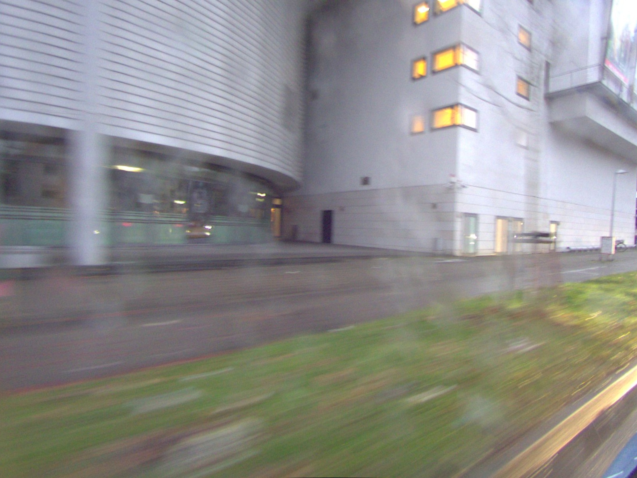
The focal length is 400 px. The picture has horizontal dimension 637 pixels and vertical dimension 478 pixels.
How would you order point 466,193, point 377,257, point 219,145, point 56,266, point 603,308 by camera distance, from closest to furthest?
point 603,308
point 56,266
point 219,145
point 377,257
point 466,193

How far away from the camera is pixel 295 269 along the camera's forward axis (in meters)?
11.2

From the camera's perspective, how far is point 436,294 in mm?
8224

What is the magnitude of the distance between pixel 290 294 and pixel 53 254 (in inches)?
301

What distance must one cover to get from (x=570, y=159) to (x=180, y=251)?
27642mm

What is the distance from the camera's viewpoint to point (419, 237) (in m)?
21.2

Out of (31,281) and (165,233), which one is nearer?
(31,281)

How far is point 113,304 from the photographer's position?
6401mm

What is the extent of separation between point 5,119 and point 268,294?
8.60m

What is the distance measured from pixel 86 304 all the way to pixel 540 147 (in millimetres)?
26453

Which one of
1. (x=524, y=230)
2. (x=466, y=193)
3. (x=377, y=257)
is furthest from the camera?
(x=524, y=230)

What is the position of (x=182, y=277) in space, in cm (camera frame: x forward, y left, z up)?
(911, 308, -85)

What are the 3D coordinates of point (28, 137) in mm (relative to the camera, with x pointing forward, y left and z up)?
(11968, 8549, 2886)

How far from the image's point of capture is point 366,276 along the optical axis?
34.6 feet

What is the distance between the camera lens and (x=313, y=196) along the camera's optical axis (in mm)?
28851

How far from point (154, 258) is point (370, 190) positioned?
15360 mm

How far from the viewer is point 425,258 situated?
16.5m

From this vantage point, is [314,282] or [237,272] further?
[237,272]

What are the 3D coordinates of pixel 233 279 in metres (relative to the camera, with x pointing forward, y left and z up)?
(9.07, 1.92, -0.89)

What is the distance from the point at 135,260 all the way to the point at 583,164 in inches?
1250

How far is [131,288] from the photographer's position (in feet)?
25.4

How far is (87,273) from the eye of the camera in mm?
9187

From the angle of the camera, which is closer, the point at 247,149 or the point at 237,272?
the point at 237,272
